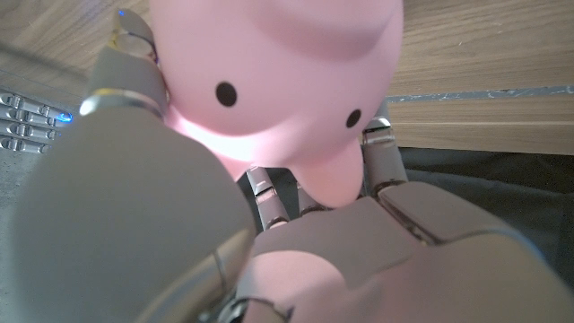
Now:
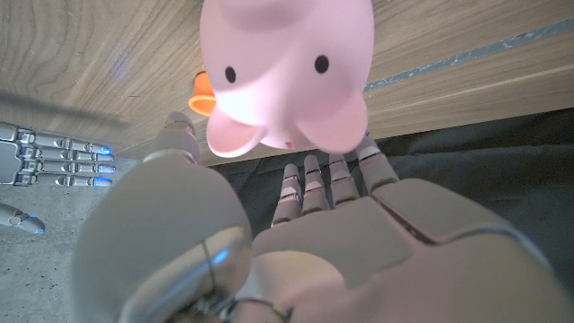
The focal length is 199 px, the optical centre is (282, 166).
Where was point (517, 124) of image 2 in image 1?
[479, 157]
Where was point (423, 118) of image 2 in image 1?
[403, 136]
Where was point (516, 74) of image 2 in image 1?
[490, 120]
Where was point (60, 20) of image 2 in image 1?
out of view
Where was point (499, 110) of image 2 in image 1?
[468, 143]
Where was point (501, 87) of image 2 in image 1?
[476, 126]
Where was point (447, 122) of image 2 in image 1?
[423, 143]
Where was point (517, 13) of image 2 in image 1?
[506, 72]
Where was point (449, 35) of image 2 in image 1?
[445, 75]
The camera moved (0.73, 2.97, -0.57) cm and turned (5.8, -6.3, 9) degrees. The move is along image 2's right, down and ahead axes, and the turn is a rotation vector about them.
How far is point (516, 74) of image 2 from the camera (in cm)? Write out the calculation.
In image 1: (490, 120)
Lens distortion: small, but non-square pixels can throw off triangulation
Depth by eye ≈ 26.5 cm
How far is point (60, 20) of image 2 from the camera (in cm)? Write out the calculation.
In image 1: out of view, so can't triangulate
Depth by eye ≈ 18.9 cm
